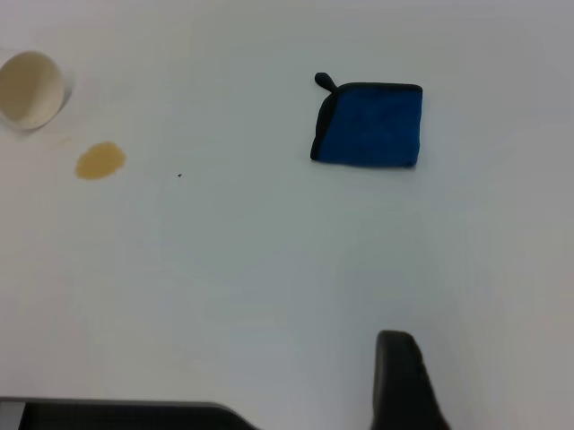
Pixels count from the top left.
[request] From where this photo was taken, how far away is the surface at (393, 47)? Tell me briefly.
[reply] About 683 mm from the camera.
[request] Is the surface at (400, 312) nearer the camera than the surface at (158, 156), or is it the reverse? Answer in a sentence.
[reply] It looks like the surface at (400, 312) is nearer.
[request] I want to know how far the surface at (324, 304) is from the camera. Tell me briefly.
[reply] 507 mm, roughly.
[request] Tell me how far into the scene the surface at (210, 320) sits, measured from the camera. Tell me briefly.
[reply] About 507 mm.
[request] Estimate the distance between the camera and the surface at (365, 202). Answer in a sentence.
[reply] I'd say 565 mm.
[request] Let me know the depth of the surface at (400, 236). Tell me briefly.
[reply] Maybe 540 mm.
[request] Estimate the real-world distance between the surface at (393, 47) and the surface at (400, 236). Answer in a sentence.
[reply] It's about 274 mm.
